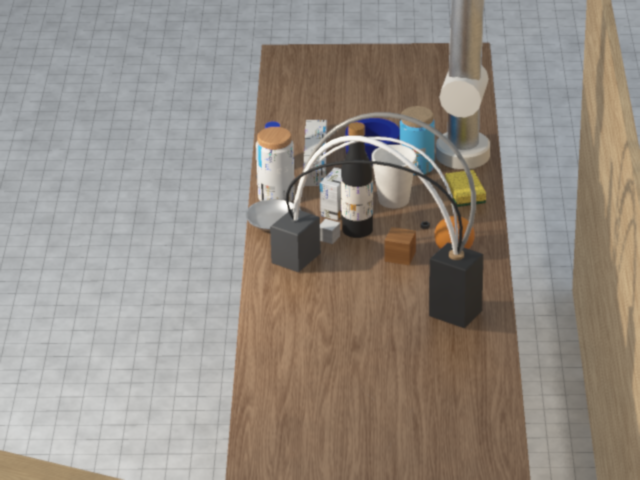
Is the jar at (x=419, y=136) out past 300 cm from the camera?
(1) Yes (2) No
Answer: 1
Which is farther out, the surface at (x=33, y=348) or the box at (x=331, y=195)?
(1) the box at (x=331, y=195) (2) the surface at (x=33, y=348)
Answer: 2
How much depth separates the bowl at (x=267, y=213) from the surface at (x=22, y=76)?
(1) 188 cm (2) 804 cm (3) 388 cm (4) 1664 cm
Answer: 1
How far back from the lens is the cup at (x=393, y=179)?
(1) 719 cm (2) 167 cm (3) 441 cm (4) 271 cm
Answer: 3
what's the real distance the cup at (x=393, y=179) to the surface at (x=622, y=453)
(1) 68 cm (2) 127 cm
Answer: 1
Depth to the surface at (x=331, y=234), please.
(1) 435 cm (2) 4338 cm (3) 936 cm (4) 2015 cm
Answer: 1
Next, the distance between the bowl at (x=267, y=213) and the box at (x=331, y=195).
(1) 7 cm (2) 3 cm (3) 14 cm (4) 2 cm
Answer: 3
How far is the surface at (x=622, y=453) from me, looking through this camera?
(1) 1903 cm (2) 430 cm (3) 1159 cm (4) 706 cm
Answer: 2
